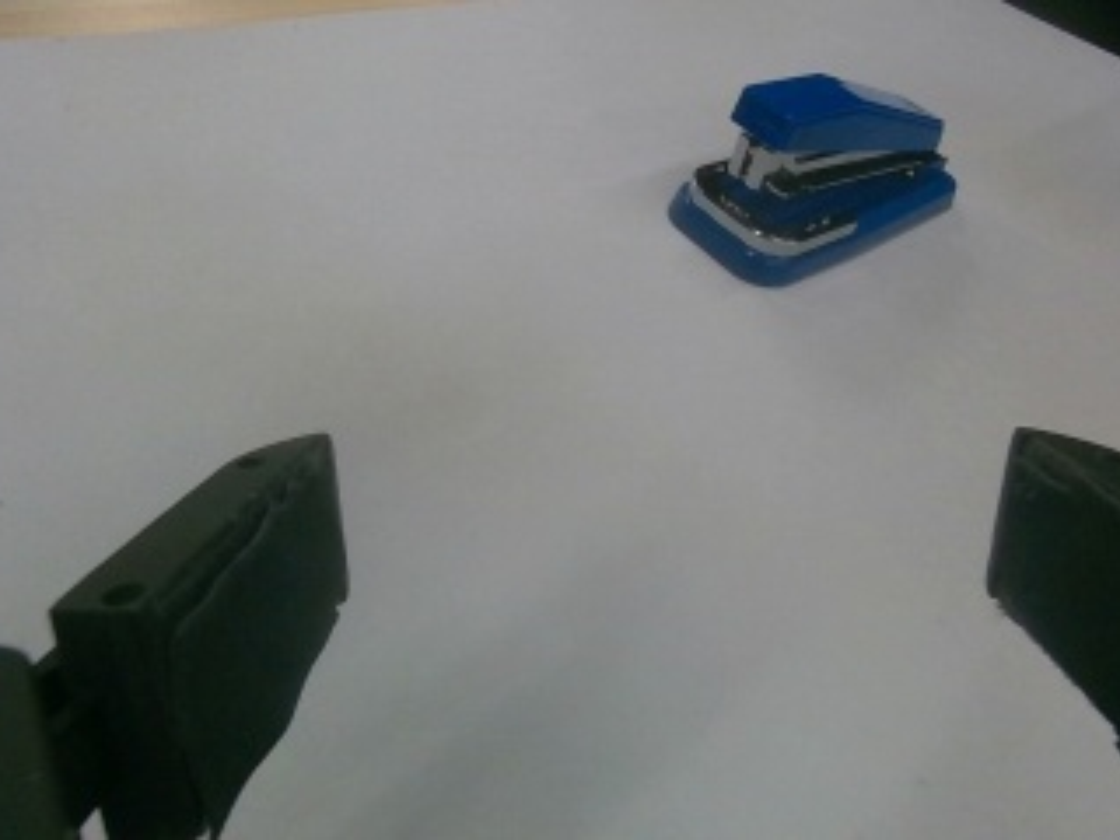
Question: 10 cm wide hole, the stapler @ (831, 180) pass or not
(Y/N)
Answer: Y.

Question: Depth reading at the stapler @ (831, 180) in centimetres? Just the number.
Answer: 27.8

